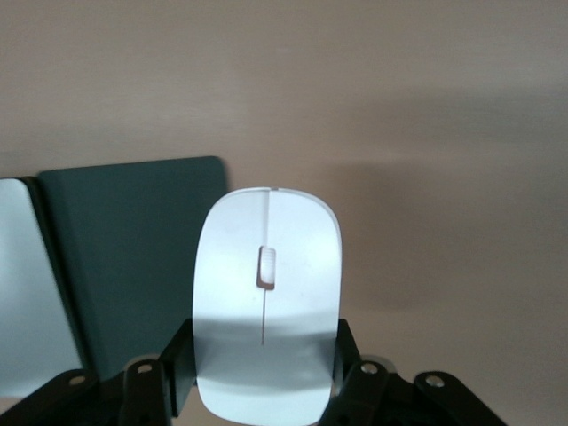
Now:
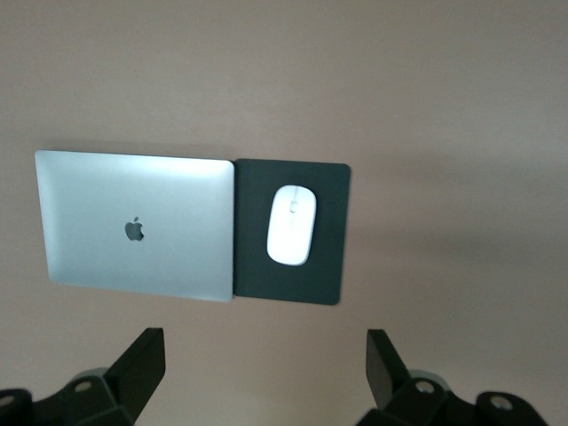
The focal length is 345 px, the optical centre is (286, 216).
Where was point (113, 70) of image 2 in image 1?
out of view
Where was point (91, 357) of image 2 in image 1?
out of view
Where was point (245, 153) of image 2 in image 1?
[50, 162]
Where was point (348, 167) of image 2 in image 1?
[219, 160]
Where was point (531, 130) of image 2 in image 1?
[553, 37]
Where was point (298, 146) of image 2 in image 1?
[129, 136]
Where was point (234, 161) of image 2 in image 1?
[33, 178]
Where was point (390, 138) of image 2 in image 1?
[284, 96]
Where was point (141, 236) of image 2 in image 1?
out of view
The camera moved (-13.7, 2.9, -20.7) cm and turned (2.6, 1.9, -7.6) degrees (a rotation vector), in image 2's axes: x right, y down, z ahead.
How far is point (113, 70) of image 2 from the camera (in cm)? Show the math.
Same point in image 1: out of view, so can't triangulate
Estimated depth ≈ 47.4 cm
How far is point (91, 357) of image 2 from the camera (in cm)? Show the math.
Same point in image 1: out of view, so can't triangulate
Estimated depth ≈ 58.0 cm
